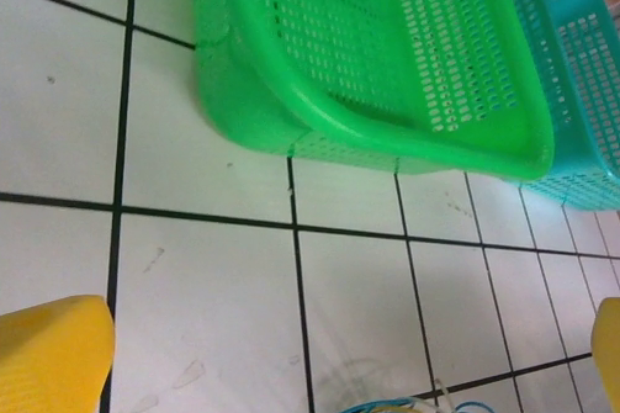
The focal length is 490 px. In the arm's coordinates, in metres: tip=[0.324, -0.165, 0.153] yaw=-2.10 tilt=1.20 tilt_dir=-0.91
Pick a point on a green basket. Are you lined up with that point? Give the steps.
Green basket: pixel (361, 41)
Going straight down, the gripper lands at: (82, 387)
Error right in the picture ≈ 0.135 m
Error up in the picture ≈ 0.263 m
Picture right, in the arm's axes = (cos(yaw), sin(yaw)) = (cos(-2.10), sin(-2.10)) = (-0.505, -0.863)
Picture up, in the arm's axes = (-sin(yaw), cos(yaw)) = (0.863, -0.505)
Move = error right × picture right + error up × picture up = 0.135 × (-0.505, -0.863) + 0.263 × (0.863, -0.505) = (0.159, -0.249) m
Target = tip + move = (0.324, -0.165) + (0.159, -0.249) = (0.483, -0.414) m
Length of the move = √(0.159² + (-0.249)²) = 0.295 m
Lined up (within 0.02 m)? 0.295 ≥ 0.02, so no
